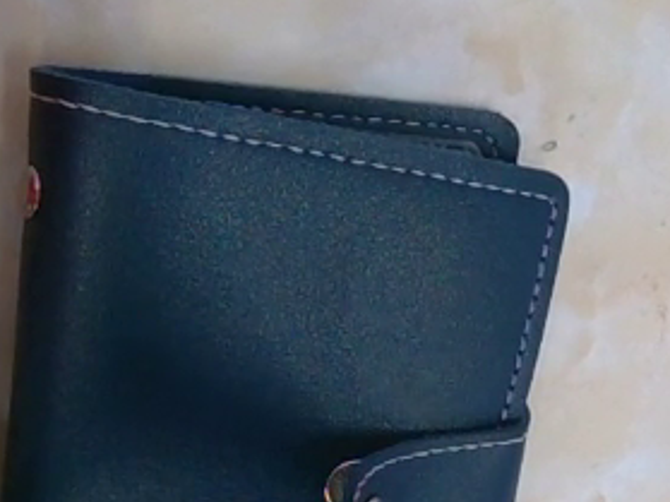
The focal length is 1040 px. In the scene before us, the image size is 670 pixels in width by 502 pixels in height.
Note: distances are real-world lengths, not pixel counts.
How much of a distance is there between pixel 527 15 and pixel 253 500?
86 mm

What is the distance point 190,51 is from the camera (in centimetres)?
15.3

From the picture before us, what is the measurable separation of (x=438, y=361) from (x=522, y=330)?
0.016 meters

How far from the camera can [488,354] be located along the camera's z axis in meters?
0.167

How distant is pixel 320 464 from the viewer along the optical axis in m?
0.159

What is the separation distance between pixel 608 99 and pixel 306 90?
51 millimetres

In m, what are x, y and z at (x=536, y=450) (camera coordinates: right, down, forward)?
(0.036, 0.036, 0.181)

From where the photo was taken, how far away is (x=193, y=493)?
6.06 inches

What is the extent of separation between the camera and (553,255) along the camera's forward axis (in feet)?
0.554

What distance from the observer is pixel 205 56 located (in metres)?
0.154

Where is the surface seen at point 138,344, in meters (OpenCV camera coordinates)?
(-0.028, 0.014, 0.148)

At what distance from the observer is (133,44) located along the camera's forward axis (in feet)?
0.494

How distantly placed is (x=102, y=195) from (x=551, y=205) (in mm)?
70

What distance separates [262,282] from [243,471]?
0.029 metres

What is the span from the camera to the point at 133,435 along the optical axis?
0.150m

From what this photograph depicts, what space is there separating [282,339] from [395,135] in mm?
36

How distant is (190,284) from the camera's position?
0.488 ft

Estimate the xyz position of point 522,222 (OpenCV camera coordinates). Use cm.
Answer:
(3.0, -0.4, 16.5)
